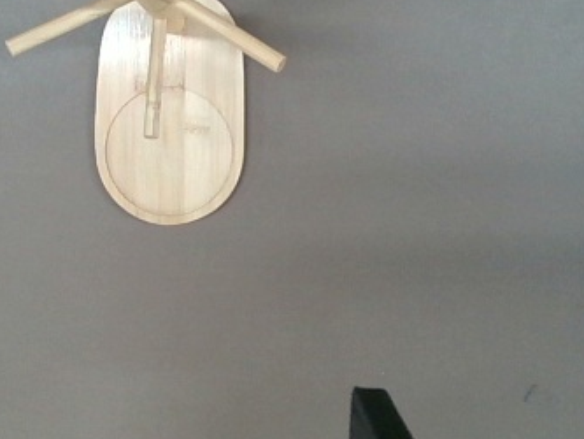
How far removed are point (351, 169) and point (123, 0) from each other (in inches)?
12.75

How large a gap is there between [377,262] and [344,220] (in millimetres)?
52

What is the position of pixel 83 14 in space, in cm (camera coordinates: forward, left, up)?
(36.4, 11.7, 11.5)

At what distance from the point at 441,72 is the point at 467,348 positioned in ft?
0.873

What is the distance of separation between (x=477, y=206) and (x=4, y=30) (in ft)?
1.545

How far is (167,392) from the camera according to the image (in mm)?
670

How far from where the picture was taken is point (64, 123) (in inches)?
23.87

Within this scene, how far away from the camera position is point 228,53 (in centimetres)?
60.2

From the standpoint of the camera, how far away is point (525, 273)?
689 mm

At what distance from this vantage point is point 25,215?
2.028 feet

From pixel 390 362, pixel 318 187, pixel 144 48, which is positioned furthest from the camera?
pixel 390 362

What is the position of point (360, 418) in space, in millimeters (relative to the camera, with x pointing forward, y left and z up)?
(149, -14, -41)

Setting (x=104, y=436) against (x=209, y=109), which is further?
(x=104, y=436)

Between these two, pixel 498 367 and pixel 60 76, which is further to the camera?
pixel 498 367

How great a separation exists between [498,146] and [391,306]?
180 mm

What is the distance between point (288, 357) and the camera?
0.678m

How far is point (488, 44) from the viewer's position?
64.2 centimetres

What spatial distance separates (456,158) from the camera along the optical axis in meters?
0.659

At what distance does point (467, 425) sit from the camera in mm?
713

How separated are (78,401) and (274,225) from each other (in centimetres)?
26.1

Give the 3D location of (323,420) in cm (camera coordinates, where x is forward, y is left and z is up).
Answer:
(69.5, -2.8, -19.6)

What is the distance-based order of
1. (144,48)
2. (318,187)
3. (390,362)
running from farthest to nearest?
(390,362) → (318,187) → (144,48)
